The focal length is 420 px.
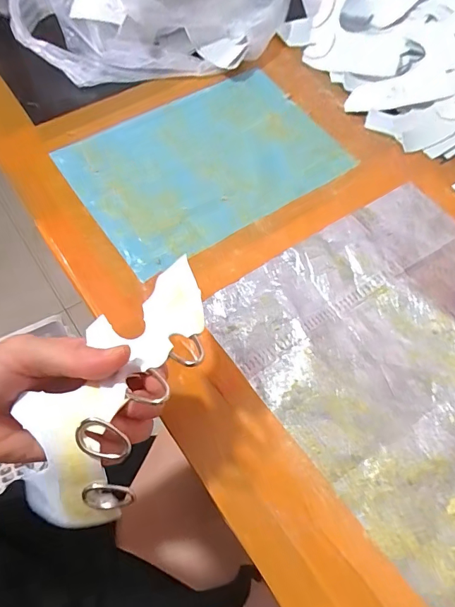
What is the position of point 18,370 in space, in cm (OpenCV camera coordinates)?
(-10.9, 3.5, 20.8)

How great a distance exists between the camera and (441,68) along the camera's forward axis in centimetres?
47.5

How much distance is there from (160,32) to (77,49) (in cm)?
9.3

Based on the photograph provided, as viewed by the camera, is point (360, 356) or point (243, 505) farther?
point (360, 356)

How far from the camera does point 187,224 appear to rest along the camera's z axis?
38.1 centimetres

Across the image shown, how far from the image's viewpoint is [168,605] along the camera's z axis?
0.344m

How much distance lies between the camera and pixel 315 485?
27.6 cm

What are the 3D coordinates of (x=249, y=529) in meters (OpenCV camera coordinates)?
(0.014, 0.147, 0.259)

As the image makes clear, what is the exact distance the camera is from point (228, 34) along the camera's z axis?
1.750ft

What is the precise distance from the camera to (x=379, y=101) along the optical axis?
1.579 feet

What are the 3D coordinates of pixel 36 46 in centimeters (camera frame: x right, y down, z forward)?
(-19.9, -26.1, 45.9)

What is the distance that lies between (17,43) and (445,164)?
1.530 feet

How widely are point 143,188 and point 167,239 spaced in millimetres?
66

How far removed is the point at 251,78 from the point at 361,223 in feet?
0.769

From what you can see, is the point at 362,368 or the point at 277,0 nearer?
the point at 362,368

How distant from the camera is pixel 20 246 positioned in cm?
159.7

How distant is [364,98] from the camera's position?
0.485 m

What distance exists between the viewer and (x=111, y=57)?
479 mm

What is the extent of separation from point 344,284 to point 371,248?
1.71 inches

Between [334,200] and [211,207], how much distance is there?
113 millimetres

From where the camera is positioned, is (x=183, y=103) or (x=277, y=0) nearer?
(x=183, y=103)

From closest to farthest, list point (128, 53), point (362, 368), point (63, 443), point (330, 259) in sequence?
1. point (63, 443)
2. point (362, 368)
3. point (330, 259)
4. point (128, 53)

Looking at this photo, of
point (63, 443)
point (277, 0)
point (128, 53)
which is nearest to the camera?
point (63, 443)
